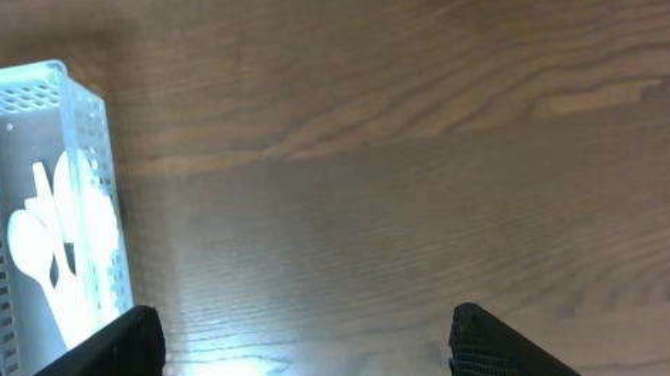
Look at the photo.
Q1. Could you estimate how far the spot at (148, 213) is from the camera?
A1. 40.4 centimeters

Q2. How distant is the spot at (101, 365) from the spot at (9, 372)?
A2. 41.7 centimeters

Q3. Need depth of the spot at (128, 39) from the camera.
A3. 40.3 centimeters

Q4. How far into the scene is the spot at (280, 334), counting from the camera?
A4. 41.1 centimeters

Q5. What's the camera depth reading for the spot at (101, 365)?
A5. 6.8 centimeters

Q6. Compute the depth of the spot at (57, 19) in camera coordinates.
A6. 39.9 centimeters

